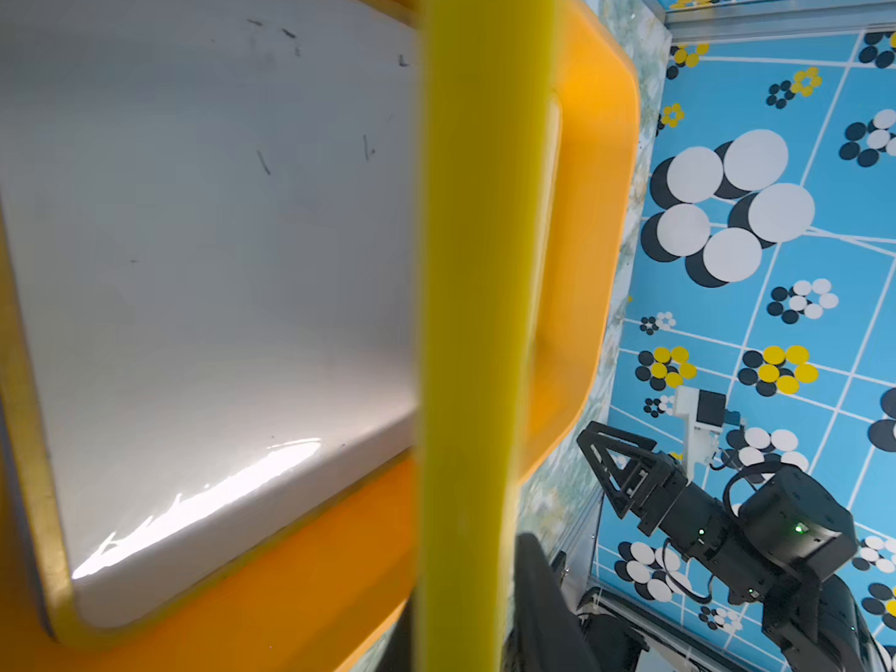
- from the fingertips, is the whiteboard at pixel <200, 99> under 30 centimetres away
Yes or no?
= yes
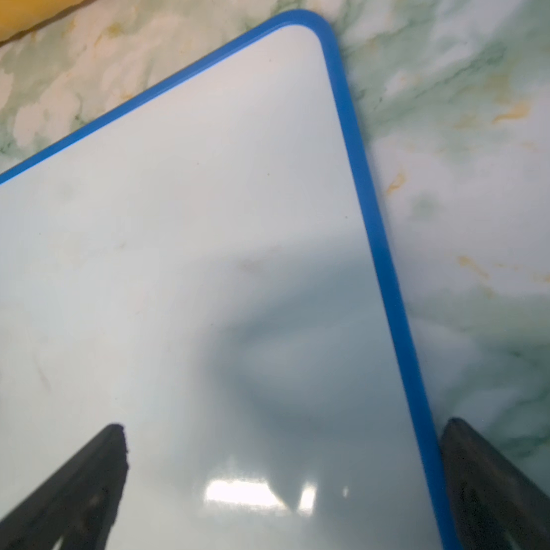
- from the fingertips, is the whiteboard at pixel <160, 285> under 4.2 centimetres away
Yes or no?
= no
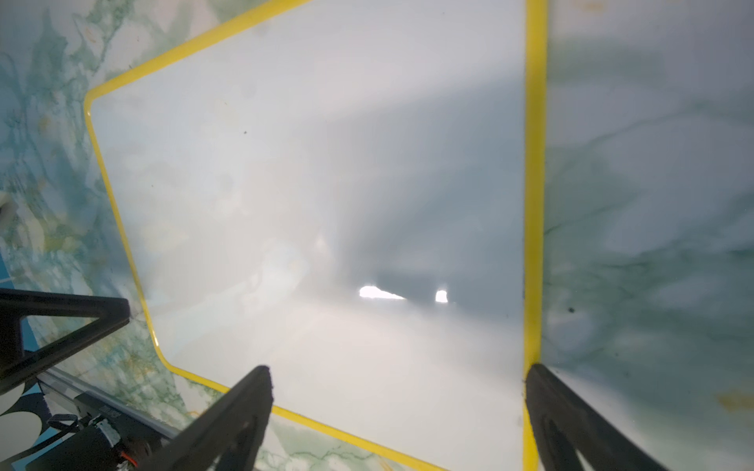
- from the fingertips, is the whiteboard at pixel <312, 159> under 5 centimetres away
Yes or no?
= no
